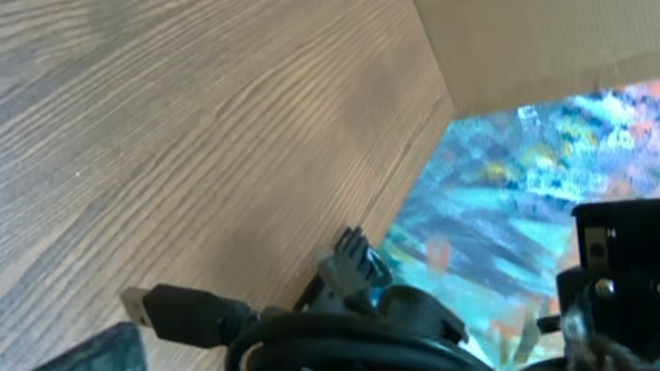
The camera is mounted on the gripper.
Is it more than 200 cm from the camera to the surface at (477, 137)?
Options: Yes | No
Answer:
No
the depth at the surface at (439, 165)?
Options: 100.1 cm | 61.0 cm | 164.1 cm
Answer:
100.1 cm
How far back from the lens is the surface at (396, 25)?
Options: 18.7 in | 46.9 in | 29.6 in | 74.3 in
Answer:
29.6 in
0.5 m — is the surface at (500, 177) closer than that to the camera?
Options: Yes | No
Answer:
No
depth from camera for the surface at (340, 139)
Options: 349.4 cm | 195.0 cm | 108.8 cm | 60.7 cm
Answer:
60.7 cm
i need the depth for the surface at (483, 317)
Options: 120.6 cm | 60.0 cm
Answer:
120.6 cm
